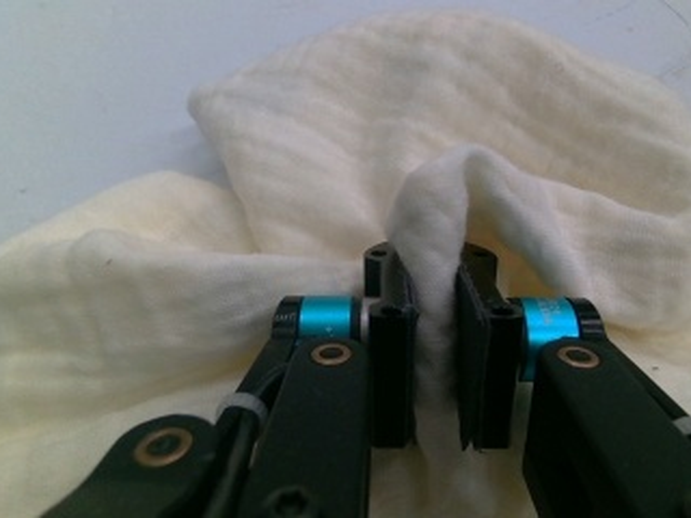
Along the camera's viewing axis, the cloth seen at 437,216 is 3.8 inches out.
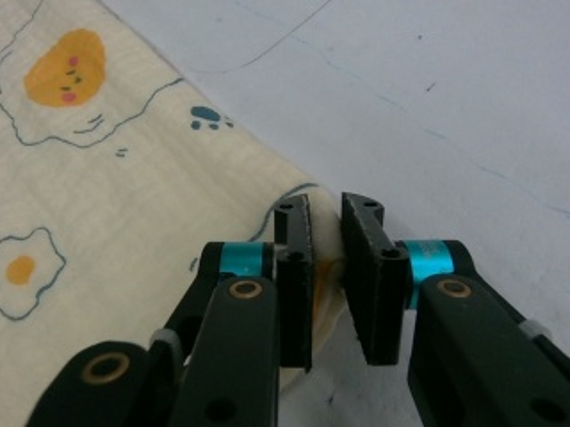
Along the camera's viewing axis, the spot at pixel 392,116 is 4.9 inches out.
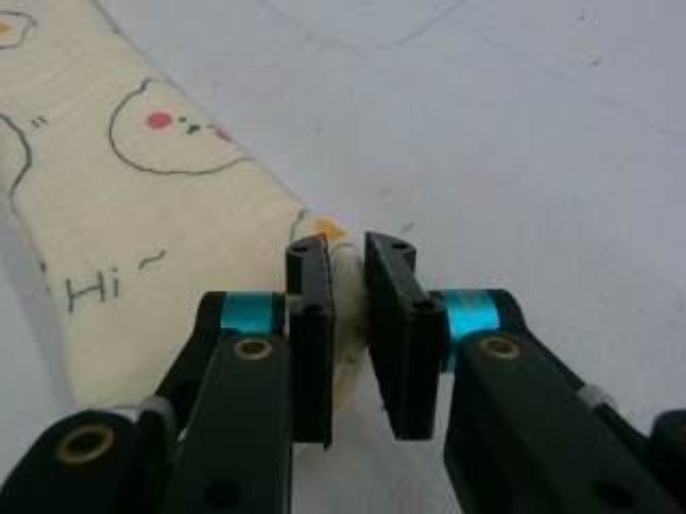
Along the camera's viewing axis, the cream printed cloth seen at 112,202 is 4.6 inches out.
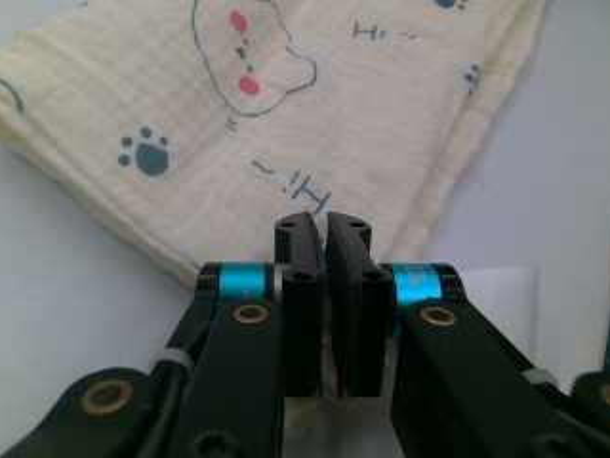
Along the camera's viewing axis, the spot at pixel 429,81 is 6.4 inches out.
